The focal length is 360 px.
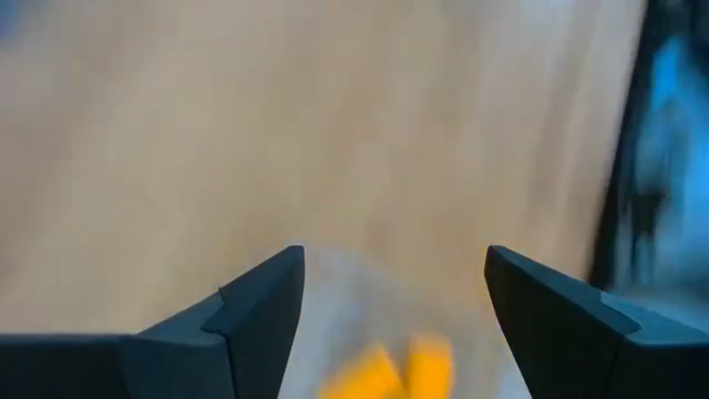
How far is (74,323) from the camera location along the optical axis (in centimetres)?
24.6

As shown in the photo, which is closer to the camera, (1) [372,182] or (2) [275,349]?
(2) [275,349]

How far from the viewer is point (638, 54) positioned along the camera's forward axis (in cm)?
43.2

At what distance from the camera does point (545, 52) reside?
391 mm

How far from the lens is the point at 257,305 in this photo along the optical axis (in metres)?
0.070

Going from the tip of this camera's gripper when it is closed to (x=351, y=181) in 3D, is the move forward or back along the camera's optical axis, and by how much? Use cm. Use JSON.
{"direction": "forward", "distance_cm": 20.3}

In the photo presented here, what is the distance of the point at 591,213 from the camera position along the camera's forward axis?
0.385 metres

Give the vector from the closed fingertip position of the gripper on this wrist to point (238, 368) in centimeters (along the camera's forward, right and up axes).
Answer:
(-4.7, -3.1, -1.0)

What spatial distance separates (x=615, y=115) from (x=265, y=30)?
39.5cm

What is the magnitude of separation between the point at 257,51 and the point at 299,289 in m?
0.263

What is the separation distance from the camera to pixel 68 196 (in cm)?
25.2

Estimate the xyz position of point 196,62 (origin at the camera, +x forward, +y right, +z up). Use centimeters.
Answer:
(28.7, -13.0, 11.3)

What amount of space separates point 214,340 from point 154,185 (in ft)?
0.826

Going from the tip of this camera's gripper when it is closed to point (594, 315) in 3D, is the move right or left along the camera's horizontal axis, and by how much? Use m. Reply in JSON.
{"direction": "right", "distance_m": 0.034}

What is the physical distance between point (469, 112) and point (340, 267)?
0.647 feet

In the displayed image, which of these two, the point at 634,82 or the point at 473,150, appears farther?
the point at 634,82

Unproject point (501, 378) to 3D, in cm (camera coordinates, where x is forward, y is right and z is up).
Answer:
(33.4, 13.5, -16.5)

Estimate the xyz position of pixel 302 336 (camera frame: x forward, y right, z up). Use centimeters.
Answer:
(28.7, -4.4, -10.7)

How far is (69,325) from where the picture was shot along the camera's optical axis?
245 mm

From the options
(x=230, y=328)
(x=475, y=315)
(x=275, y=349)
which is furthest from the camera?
(x=475, y=315)

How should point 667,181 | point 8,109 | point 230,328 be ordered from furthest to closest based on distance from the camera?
point 667,181 → point 8,109 → point 230,328

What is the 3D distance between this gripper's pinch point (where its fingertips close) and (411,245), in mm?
217

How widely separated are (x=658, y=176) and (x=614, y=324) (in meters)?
0.440

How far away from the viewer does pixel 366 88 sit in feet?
1.068

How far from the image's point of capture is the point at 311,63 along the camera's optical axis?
31.4cm

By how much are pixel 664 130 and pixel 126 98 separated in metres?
0.543

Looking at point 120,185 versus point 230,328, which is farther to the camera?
point 120,185
